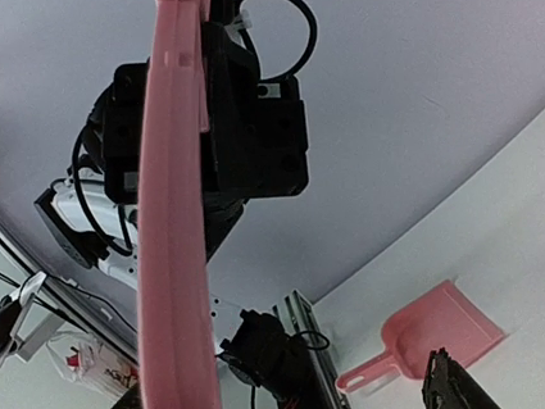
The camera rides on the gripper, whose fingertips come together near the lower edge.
Right now, the pink brush @ (178, 373) is 4.7 centimetres from the gripper tips.
